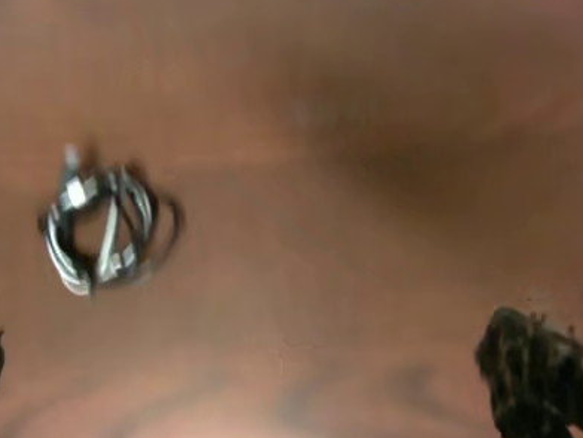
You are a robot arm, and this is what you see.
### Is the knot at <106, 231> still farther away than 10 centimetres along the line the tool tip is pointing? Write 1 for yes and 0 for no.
1

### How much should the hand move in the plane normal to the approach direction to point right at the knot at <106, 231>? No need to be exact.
11 centimetres left / 15 centimetres down

